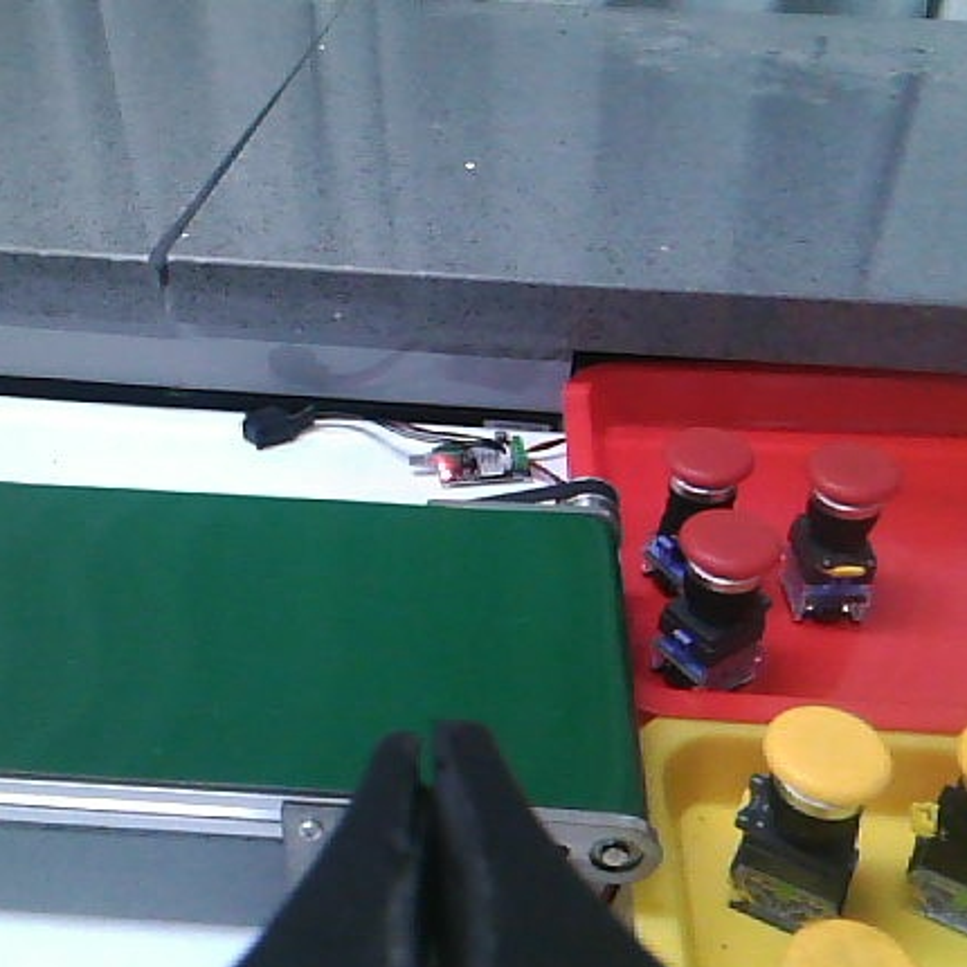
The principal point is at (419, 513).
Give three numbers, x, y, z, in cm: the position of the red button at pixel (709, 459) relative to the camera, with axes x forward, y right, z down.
(46.3, 12.1, -2.3)
